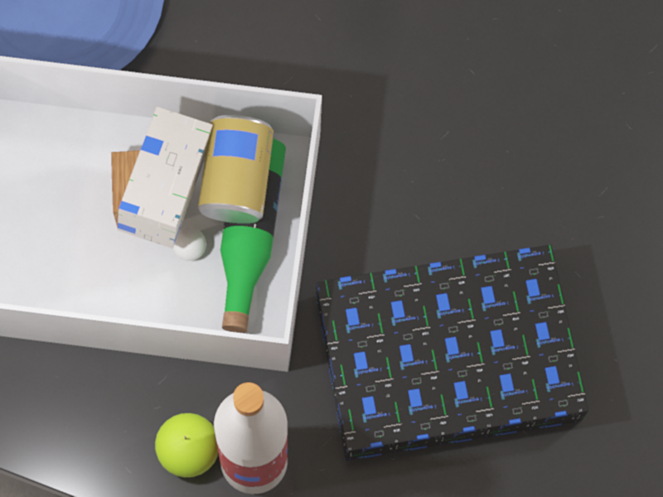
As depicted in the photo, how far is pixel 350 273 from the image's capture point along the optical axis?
207.4 centimetres

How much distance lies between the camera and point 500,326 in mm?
2001

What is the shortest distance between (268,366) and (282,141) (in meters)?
0.286

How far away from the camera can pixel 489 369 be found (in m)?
1.984

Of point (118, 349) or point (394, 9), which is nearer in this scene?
point (118, 349)

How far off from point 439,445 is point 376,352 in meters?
0.132

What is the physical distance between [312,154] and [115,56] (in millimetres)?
311

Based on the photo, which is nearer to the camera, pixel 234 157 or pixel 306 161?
pixel 234 157

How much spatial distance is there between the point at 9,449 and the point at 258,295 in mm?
337

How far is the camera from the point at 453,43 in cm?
217.4

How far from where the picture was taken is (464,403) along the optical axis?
1970mm

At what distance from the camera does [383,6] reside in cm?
218.8

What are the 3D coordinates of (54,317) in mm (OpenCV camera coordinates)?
(-307, 77, 1935)

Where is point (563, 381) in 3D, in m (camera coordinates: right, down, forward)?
(0.263, 0.151, 1.982)

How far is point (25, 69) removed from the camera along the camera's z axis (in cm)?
203.9

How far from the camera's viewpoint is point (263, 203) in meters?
1.987
